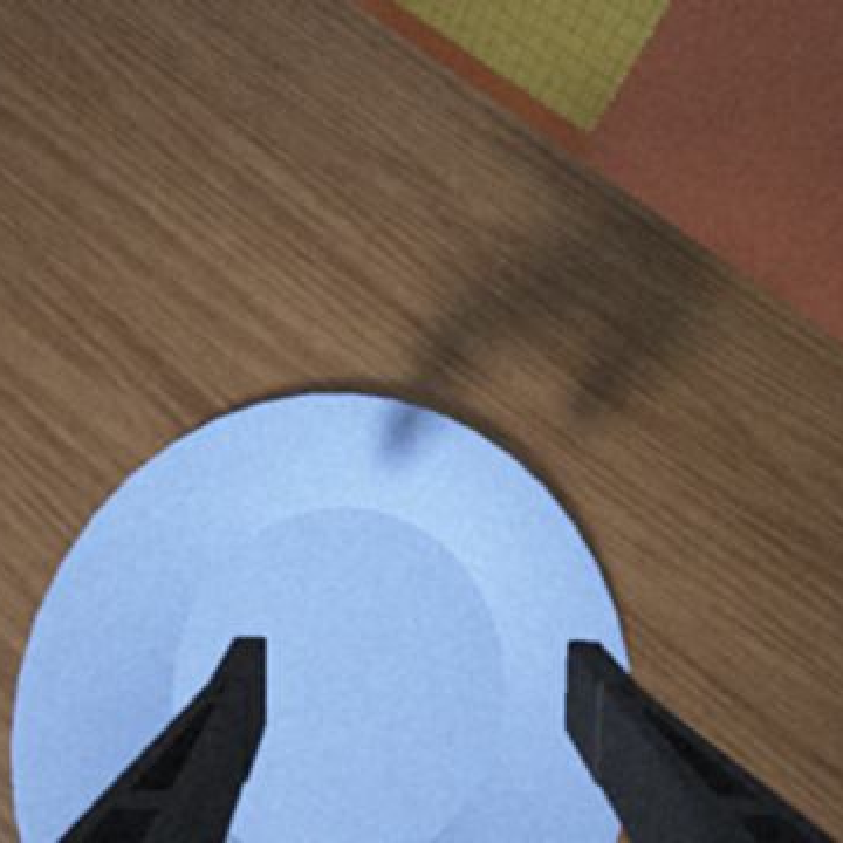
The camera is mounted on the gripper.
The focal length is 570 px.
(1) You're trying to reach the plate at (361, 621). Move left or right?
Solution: Left
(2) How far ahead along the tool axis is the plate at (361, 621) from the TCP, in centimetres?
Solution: 10.4 centimetres
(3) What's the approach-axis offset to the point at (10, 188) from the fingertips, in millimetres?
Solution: 166 millimetres
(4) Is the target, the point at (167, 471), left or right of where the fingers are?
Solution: Left
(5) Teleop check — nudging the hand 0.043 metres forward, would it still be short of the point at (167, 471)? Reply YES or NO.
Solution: YES
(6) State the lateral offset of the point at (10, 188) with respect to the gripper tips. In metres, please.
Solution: Left 0.189 metres
